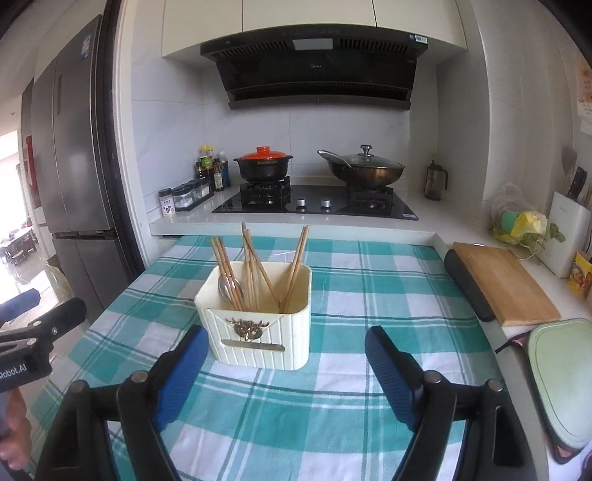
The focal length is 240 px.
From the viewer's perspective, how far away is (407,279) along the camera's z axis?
0.552 m

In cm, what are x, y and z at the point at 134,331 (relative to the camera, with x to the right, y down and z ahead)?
(-34.1, 18.5, 39.5)

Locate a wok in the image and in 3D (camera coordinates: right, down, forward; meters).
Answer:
(362, 168), at (0.236, -0.256, 0.807)

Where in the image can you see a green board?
(567, 378)

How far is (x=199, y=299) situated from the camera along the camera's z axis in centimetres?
32.4

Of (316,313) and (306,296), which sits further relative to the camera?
(316,313)

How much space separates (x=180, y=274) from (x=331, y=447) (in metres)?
0.557

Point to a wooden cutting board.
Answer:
(501, 288)

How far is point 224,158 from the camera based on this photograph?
1.216 metres

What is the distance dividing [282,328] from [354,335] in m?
0.174

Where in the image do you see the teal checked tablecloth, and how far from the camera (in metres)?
(368, 295), 0.505 metres

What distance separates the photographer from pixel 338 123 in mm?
1110

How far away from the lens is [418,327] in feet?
1.325

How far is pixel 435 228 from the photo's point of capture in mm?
699

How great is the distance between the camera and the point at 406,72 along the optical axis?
0.791 meters

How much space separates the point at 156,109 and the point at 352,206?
2.943 ft

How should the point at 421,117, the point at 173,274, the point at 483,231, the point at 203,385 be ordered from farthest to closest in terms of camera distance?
1. the point at 421,117
2. the point at 483,231
3. the point at 173,274
4. the point at 203,385

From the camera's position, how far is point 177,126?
946mm

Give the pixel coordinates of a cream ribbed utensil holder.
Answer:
[260,335]

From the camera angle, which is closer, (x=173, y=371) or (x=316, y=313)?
(x=173, y=371)

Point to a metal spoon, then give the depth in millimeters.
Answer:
(224, 288), 387 millimeters

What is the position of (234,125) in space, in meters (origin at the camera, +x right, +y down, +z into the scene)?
(-0.328, -0.637, 1.178)

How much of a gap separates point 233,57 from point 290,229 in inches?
32.71
